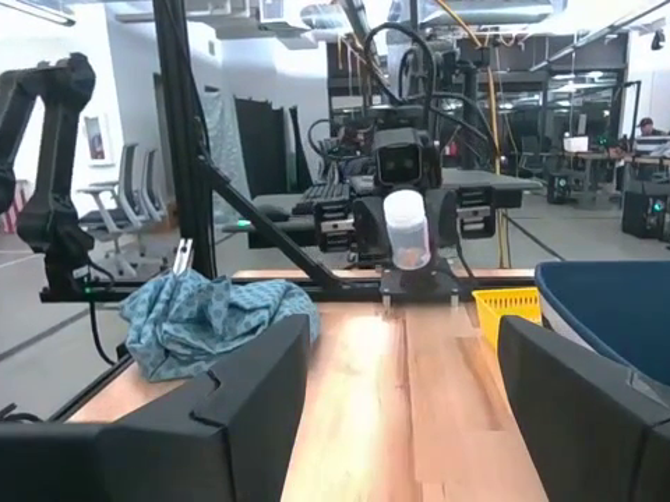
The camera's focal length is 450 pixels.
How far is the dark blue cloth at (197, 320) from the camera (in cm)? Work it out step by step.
True span ≈ 21.3 cm
Edges: (126, 341), (300, 290)
Span in pixels = √((300 - 126)² + (341 - 290)²) = 181 px
Distance from the camera = focal length × true span / span in pixels = 450 × 21.3 / 181 = 53.0 cm
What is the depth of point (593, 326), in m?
0.455
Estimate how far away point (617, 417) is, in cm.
6.1
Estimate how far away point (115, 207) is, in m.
3.530
